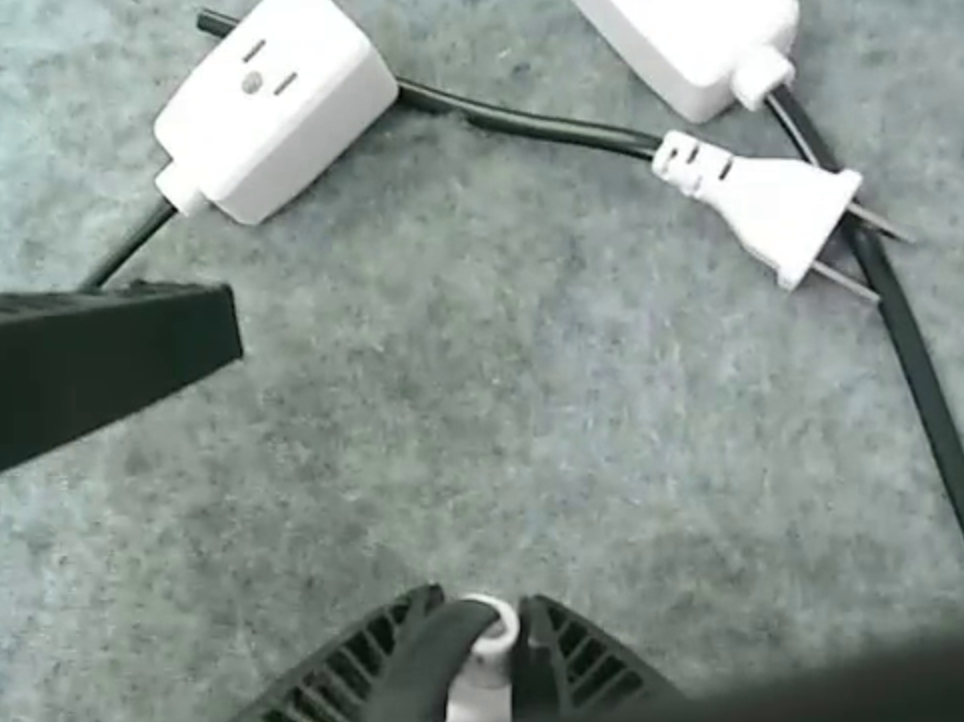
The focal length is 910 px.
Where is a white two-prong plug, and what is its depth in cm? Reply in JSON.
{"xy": [765, 197], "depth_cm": 17.8}
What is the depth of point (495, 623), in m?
0.128
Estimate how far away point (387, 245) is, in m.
0.207
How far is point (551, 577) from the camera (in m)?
0.183
